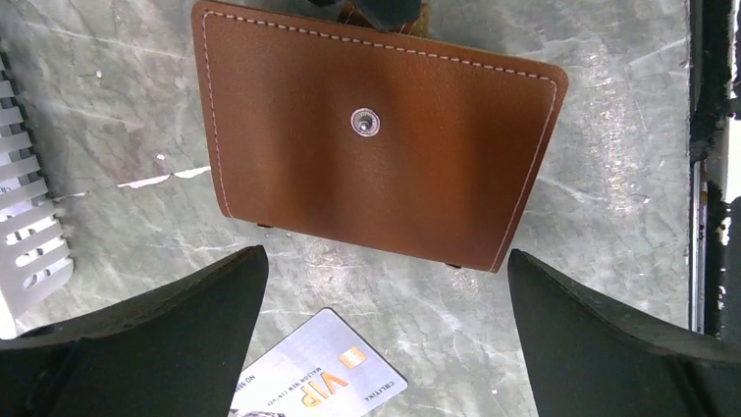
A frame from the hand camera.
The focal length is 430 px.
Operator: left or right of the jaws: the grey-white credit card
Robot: Left
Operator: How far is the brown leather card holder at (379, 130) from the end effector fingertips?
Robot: 5 centimeters
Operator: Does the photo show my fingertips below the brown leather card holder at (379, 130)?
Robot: Yes
